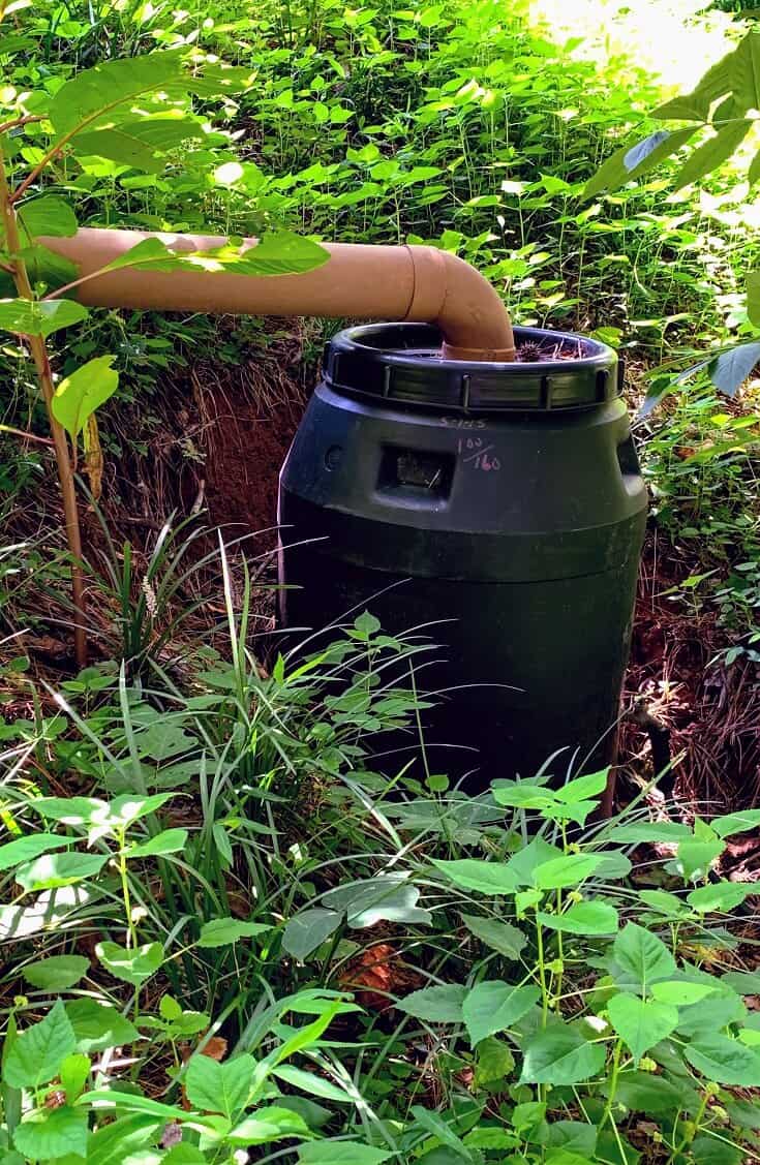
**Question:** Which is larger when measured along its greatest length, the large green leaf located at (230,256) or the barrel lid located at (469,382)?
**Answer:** the barrel lid

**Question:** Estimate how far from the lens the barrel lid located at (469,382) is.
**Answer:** approx. 219 cm

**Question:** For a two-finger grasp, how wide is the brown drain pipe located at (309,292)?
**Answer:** approx. 11 cm

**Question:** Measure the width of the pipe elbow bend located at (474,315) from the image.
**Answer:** approx. 10 cm

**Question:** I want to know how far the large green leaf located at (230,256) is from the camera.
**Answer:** approx. 186 cm

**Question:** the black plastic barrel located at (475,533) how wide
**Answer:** approx. 55 cm

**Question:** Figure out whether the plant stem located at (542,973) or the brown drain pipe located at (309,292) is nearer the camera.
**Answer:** the plant stem

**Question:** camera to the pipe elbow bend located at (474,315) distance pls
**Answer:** approx. 239 cm

